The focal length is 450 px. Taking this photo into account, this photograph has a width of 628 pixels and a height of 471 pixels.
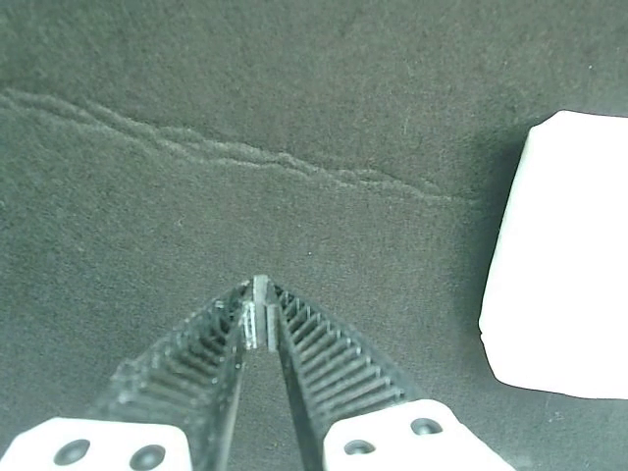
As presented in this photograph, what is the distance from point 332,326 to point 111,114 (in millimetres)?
147

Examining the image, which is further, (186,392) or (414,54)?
(414,54)

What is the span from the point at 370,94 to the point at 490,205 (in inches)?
3.28

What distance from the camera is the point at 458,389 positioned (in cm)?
26.8

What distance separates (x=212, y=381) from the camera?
0.295 feet

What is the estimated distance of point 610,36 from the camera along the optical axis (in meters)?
0.20

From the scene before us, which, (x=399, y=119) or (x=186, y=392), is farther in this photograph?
(x=399, y=119)

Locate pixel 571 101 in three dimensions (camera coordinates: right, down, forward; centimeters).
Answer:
(12.4, -5.9, 20.7)

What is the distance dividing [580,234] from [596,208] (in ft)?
0.04

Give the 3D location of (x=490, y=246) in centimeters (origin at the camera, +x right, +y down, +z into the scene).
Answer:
(9.7, 0.9, 23.3)

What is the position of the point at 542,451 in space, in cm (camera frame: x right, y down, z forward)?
(15.7, 14.7, 29.4)

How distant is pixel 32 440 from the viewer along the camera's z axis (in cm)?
7.1

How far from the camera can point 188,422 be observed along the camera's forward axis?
79 mm

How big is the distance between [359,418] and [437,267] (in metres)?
0.17

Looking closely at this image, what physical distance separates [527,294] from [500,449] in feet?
0.41

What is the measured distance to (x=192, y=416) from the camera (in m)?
0.08

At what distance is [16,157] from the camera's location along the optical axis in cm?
20.2

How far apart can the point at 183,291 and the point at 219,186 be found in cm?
6.1

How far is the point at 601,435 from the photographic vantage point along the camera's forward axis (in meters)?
0.29

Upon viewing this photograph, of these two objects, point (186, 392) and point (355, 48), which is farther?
point (355, 48)

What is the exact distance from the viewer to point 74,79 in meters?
0.19
